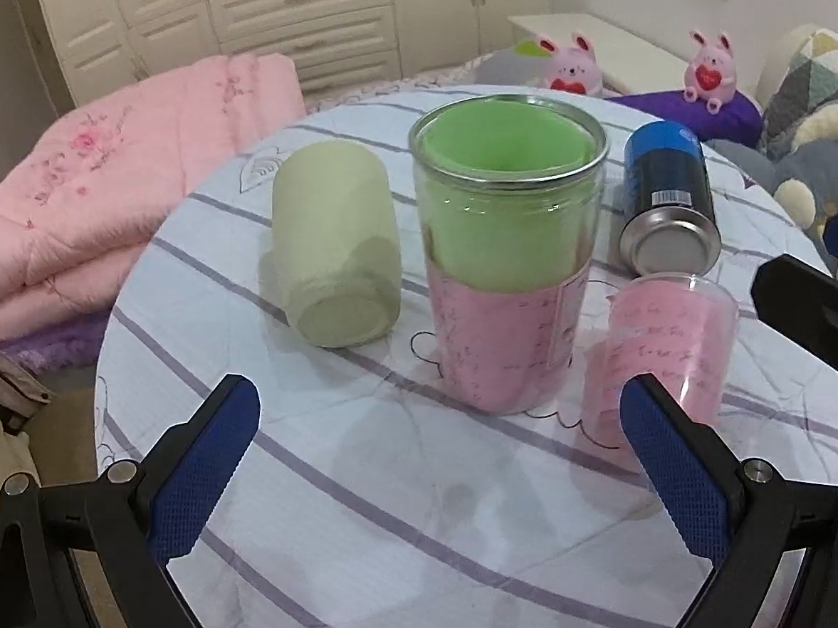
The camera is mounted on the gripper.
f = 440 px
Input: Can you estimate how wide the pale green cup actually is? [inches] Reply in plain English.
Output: Around 2.7 inches across.
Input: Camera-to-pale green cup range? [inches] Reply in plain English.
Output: Its depth is about 8.5 inches.
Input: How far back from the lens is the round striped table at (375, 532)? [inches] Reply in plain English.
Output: Depth: 6.5 inches.
